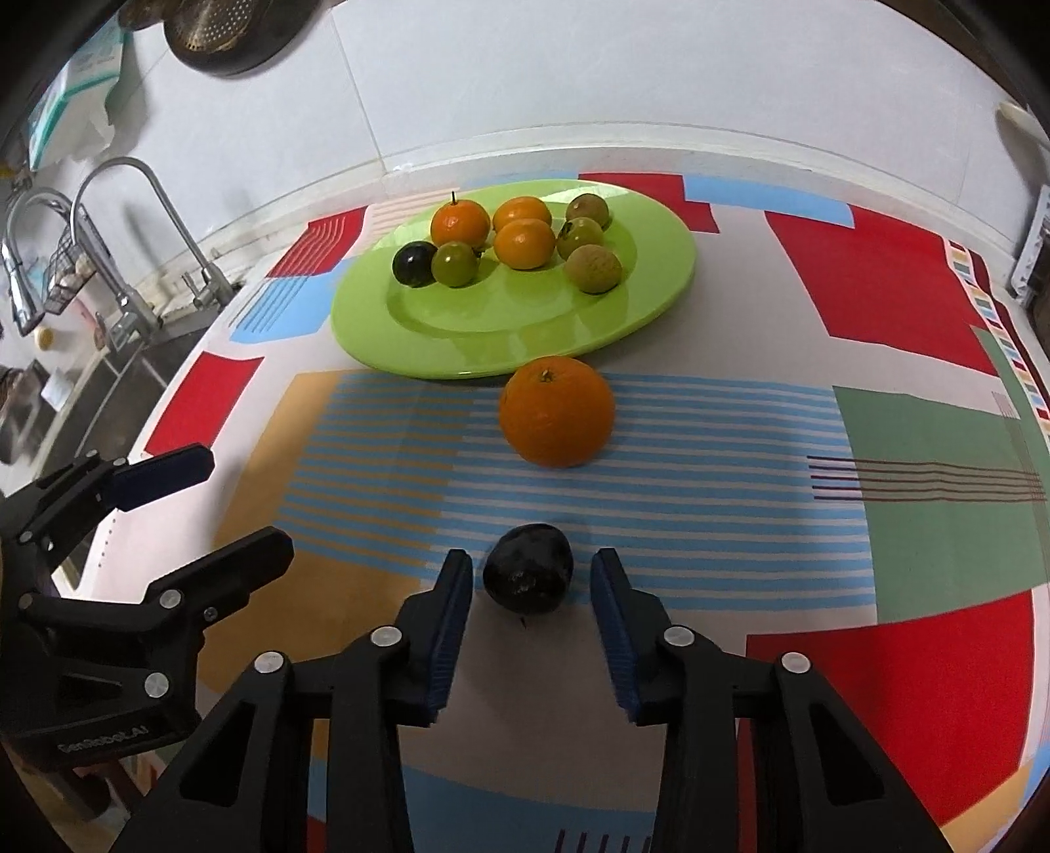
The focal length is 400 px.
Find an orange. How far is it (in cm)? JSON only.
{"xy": [556, 407], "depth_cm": 12.8}
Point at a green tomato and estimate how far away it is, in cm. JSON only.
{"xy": [453, 264], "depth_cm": 20.7}
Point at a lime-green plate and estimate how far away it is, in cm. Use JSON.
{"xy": [486, 327], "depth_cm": 19.6}
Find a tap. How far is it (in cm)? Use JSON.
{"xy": [216, 283], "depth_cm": 32.7}
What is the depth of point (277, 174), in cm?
30.1
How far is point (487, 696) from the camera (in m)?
0.109
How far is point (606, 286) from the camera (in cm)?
18.6
